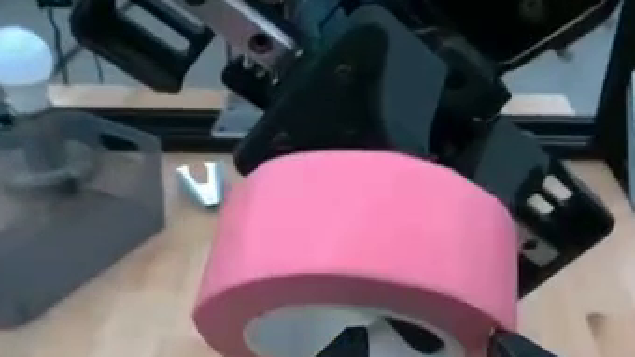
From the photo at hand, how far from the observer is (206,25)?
0.547ft

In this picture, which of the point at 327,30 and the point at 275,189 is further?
the point at 327,30

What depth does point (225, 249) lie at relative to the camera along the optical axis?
0.336ft

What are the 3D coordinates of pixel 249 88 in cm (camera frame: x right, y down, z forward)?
(-2.0, -2.6, 18.5)

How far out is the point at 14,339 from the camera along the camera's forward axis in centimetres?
45.8

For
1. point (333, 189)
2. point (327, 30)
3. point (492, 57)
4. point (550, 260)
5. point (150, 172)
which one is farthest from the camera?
point (150, 172)

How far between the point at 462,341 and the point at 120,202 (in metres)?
0.46

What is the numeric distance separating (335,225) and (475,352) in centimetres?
3.8

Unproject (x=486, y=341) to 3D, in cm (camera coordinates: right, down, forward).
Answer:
(3.0, 2.8, 10.1)

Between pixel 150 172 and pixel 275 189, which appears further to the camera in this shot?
pixel 150 172

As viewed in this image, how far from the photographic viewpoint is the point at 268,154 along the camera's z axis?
169 mm

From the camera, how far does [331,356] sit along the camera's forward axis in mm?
90

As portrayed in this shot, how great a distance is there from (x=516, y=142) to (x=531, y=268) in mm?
72

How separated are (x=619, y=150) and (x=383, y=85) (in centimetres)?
58.5

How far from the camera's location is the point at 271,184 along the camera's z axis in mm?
101

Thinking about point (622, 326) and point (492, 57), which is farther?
point (622, 326)

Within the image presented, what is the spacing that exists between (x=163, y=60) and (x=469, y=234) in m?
0.11

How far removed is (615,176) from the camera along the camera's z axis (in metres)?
0.63

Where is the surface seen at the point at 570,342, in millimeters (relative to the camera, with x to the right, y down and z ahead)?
(190, 123, 430)

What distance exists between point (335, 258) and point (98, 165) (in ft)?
1.89

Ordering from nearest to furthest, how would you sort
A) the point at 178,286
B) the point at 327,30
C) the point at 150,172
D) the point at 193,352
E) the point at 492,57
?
the point at 327,30
the point at 492,57
the point at 193,352
the point at 178,286
the point at 150,172

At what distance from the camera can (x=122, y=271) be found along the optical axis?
52.4cm

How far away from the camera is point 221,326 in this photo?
10.8cm
